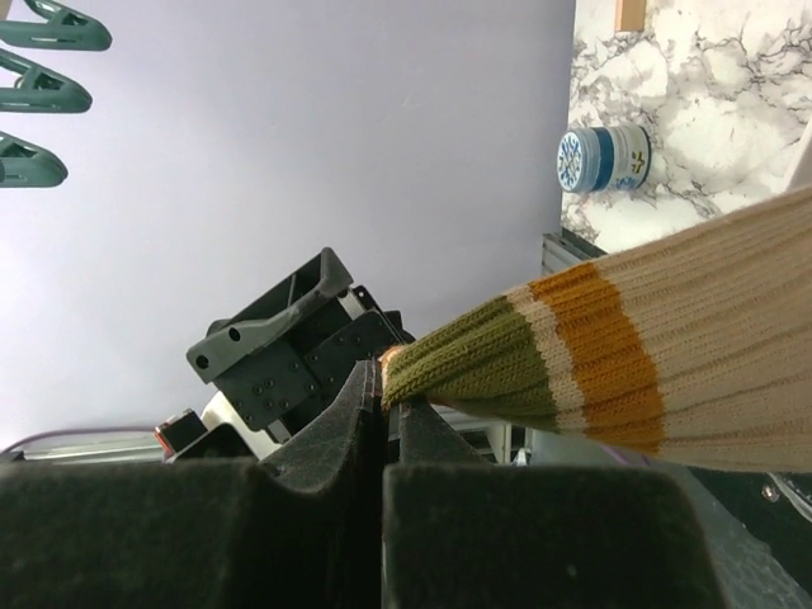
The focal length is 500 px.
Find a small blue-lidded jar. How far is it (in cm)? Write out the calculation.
Location: (602, 157)
Opposite edges: (557, 161), (650, 155)
Span in the image = √((650 - 557)² + (161 - 155)²) = 93 px
Actual span ≈ 9.0 cm
Distance from the camera = focal length · actual span / span in the image = 500 · 9.0 / 93 = 48.4 cm
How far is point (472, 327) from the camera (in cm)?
12.7
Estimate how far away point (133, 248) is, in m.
0.704
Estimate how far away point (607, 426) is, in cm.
12.5
